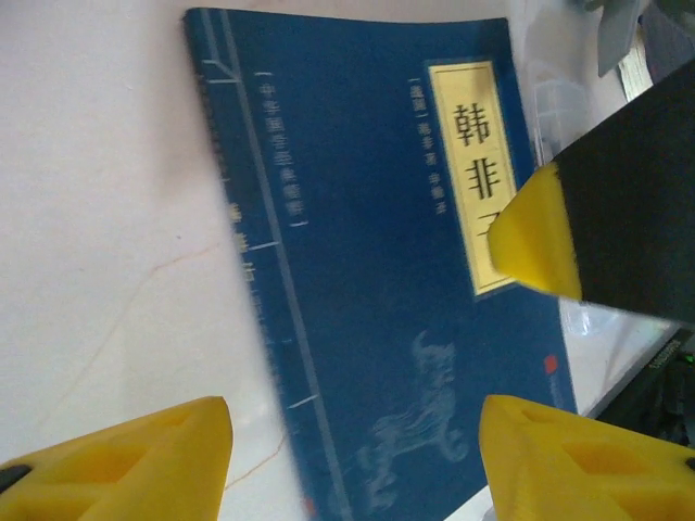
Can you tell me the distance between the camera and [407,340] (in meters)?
0.16

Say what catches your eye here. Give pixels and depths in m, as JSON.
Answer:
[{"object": "book", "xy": [369, 293], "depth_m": 0.152}]

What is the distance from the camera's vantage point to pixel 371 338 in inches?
5.97

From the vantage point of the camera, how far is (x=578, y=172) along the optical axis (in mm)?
100

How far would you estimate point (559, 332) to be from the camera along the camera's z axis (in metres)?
0.20

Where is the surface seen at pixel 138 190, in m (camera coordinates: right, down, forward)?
(-0.057, -0.019, 0.116)

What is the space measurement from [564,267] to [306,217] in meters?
0.08

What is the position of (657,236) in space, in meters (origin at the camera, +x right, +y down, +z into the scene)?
(0.065, -0.005, 0.088)

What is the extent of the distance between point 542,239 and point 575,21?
8.60 inches

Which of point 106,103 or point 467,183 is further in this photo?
point 467,183

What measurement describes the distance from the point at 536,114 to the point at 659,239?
155mm

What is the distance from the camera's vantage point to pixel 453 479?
0.548 ft

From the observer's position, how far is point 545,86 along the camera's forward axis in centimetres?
23.1

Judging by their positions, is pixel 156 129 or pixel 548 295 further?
pixel 548 295

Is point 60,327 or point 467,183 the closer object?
point 60,327

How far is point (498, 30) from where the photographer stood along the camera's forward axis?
0.619 ft

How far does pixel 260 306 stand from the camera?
130 mm

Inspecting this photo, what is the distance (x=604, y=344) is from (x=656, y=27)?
206mm
